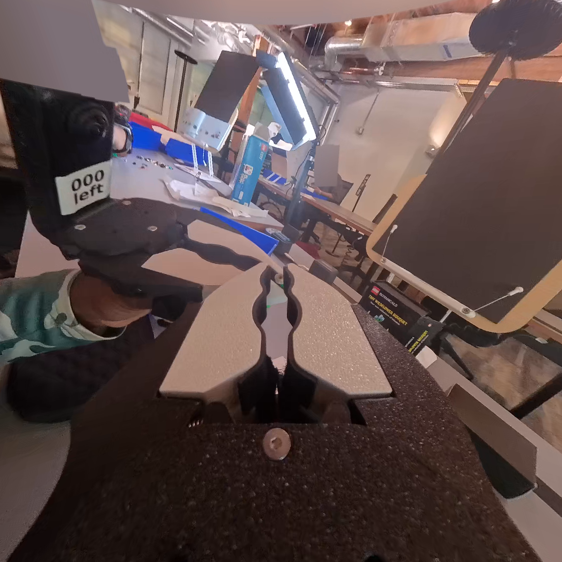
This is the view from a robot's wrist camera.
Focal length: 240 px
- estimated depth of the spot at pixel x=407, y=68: 425.0 centimetres
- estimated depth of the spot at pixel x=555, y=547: 29.3 centimetres
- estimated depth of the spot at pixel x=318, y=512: 4.1 centimetres
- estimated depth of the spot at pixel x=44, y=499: 17.7 centimetres
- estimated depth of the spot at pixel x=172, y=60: 491.8 centimetres
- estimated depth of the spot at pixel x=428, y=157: 449.2 centimetres
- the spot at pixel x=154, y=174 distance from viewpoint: 95.8 centimetres
